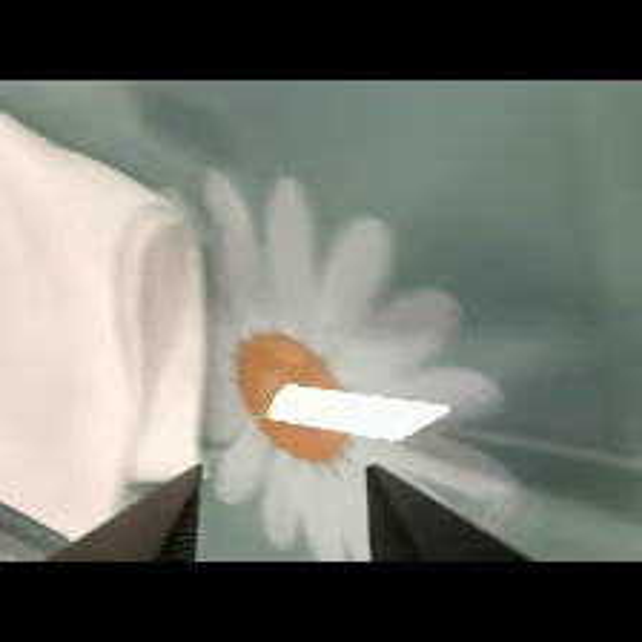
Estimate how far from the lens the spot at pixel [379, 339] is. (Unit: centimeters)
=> 16.2
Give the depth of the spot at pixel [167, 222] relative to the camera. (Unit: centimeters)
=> 18.9
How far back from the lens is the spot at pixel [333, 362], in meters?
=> 0.177
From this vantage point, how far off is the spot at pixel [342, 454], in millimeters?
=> 192
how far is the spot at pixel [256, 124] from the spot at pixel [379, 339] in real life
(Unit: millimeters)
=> 59
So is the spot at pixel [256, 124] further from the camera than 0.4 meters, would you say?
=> No.
